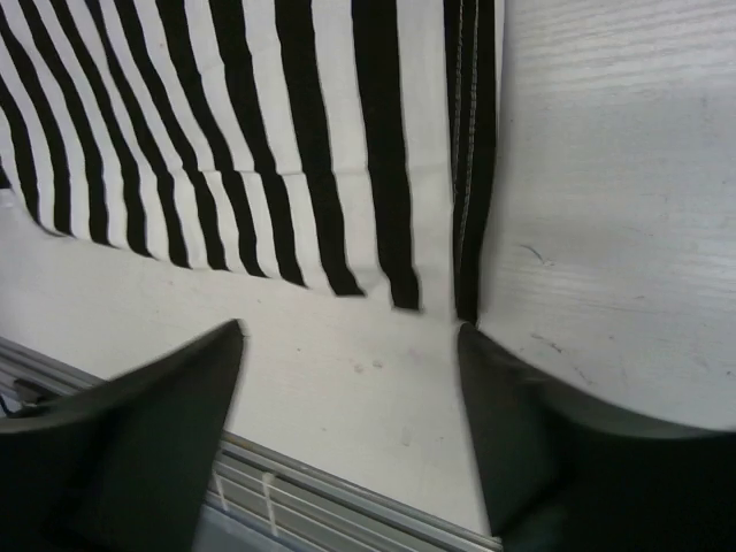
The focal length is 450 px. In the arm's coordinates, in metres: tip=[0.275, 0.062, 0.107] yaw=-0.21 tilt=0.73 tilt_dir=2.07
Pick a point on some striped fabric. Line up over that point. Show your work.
Striped fabric: at (265, 138)
Where the gripper would land: (452, 259)
Offset right in the image ≈ -0.117 m
Offset up in the image ≈ 0.055 m
Image right, in the arm's axes = (cos(yaw), sin(yaw)) = (cos(-0.21), sin(-0.21)) = (0.978, -0.208)
Image up, in the arm's axes = (-sin(yaw), cos(yaw)) = (0.208, 0.978)
Move = offset right · image right + offset up · image up = -0.117 · (0.978, -0.208) + 0.055 · (0.208, 0.978) = (-0.103, 0.078) m
New position = tip + move = (0.275, 0.062) + (-0.103, 0.078) = (0.172, 0.140) m
Distance to move = √((-0.103)² + 0.078²) = 0.129 m
Lined up already (within 0.02 m)? 0.129 ≥ 0.02, so no
